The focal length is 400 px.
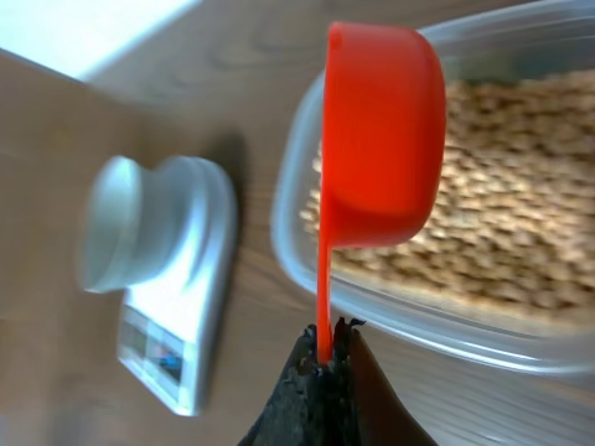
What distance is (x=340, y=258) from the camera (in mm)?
186

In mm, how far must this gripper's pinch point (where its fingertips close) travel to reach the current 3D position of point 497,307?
87

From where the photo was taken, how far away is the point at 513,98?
0.148 meters

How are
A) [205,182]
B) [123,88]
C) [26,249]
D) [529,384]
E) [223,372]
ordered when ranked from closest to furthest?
[529,384] → [223,372] → [205,182] → [123,88] → [26,249]

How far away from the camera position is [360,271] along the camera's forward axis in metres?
0.177

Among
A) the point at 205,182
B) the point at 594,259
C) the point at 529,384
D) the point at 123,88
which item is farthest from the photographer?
the point at 123,88

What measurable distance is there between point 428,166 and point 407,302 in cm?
7.5

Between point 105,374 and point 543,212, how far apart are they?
1.729ft

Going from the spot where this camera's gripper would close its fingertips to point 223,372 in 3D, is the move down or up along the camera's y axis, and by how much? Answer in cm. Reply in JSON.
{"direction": "down", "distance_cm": 8.7}

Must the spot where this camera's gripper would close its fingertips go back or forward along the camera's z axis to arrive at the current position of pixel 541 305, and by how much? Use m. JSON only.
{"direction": "forward", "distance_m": 0.043}

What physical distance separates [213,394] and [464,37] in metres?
0.310

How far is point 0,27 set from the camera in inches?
32.54

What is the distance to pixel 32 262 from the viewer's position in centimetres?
97.0

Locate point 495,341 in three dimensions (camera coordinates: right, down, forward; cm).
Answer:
(6.2, 3.7, 12.3)

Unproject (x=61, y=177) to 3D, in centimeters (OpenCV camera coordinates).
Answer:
(-54.0, -10.4, 94.6)

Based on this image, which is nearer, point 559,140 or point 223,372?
point 559,140

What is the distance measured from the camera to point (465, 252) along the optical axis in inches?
6.28

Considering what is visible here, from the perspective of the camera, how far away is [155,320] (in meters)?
0.391

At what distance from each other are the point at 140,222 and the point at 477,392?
0.260 meters

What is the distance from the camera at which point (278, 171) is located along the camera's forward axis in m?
0.333

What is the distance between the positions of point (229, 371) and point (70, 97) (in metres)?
0.977

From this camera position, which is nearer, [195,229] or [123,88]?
[195,229]

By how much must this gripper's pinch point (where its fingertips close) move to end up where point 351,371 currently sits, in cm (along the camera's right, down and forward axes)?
(0.5, -0.8, -2.3)

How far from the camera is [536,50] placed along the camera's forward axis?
13.9cm

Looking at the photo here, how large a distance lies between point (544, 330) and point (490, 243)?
0.121 feet

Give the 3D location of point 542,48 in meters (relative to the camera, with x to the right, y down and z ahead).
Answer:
(0.087, -0.062, 0.137)
